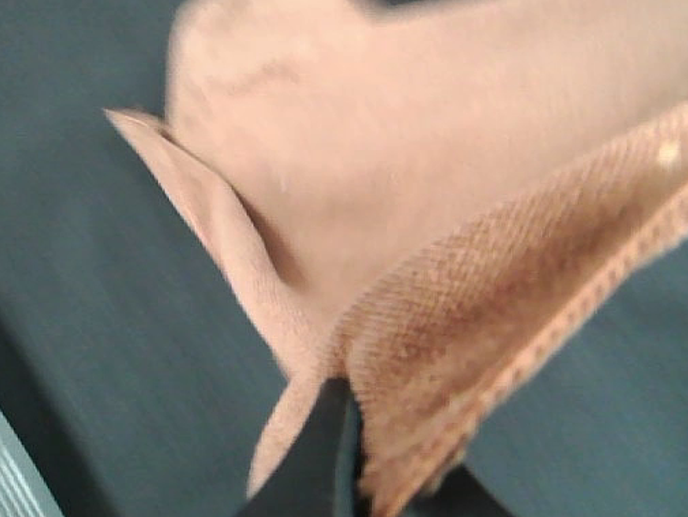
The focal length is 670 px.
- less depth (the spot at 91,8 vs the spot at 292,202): spot at 292,202
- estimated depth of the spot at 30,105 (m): 0.53
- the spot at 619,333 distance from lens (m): 0.44
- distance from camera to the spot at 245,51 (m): 0.50
